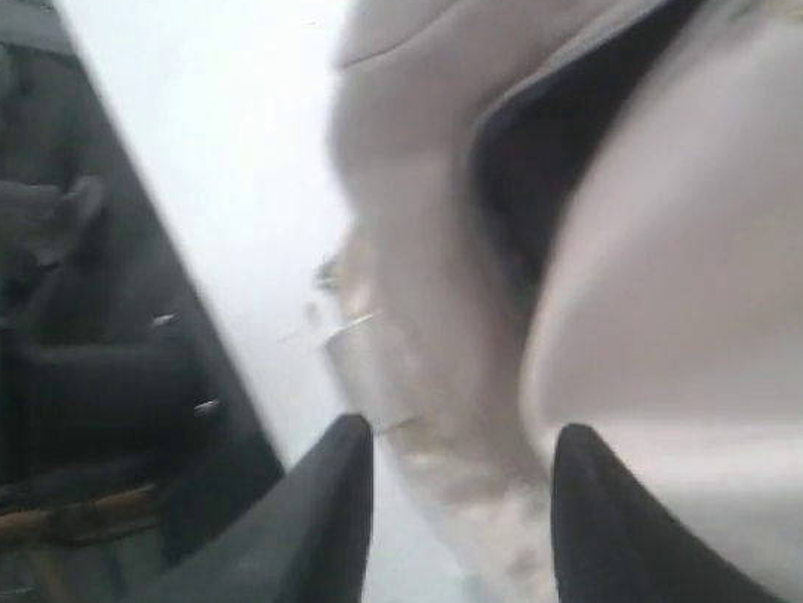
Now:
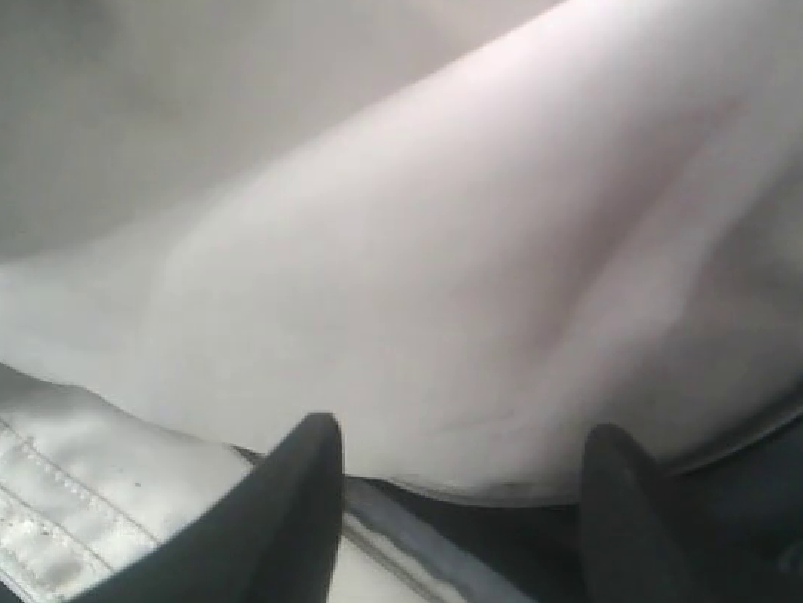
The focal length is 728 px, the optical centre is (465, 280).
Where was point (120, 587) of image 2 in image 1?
on the gripper
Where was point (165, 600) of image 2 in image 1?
on the gripper
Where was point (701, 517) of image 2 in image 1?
on the gripper
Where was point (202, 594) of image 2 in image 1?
on the gripper
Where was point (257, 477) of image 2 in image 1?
on the gripper
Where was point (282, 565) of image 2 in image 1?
on the gripper
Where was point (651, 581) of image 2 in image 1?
on the gripper
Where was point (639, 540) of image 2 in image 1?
on the gripper
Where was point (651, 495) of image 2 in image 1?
on the gripper
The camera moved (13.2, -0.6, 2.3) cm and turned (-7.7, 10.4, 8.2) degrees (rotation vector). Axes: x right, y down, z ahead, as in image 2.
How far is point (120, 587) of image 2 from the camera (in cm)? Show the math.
Match in image 1: it moves with the camera, so can't triangulate
Depth ~ 7.1 cm
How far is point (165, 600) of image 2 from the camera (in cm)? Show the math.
Match in image 1: it moves with the camera, so can't triangulate
Depth ~ 6.7 cm
